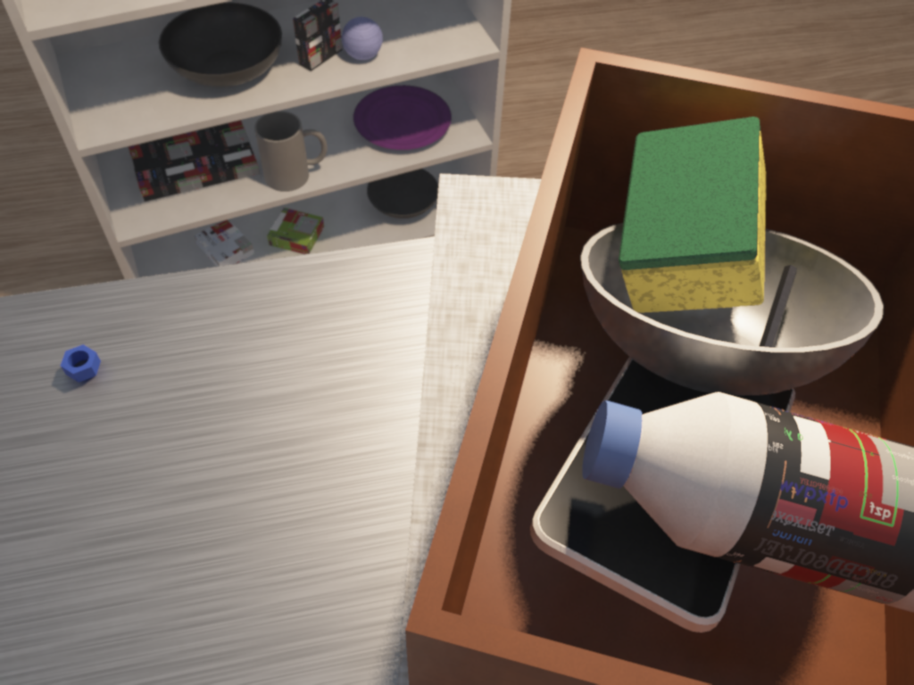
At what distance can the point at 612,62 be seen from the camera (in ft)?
1.398

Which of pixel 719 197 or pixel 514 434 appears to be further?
pixel 514 434

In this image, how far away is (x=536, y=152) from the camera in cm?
185.7

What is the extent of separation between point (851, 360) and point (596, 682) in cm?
29.0

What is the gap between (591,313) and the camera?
1.584 ft

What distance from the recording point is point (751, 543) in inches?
11.71

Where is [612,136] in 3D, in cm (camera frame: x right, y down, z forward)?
(8.3, -10.9, 45.9)

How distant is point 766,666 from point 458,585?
0.499ft

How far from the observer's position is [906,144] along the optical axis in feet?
1.369

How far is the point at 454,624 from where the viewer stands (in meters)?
0.263

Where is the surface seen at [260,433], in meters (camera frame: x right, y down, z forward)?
(-0.099, 0.046, 0.436)

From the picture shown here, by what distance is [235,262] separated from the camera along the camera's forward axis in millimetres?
1629

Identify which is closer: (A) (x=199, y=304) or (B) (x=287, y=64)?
(A) (x=199, y=304)

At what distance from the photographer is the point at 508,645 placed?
0.851 ft

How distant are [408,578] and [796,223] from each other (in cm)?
28.1

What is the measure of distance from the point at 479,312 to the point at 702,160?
14.8 centimetres

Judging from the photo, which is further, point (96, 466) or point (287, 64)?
point (287, 64)
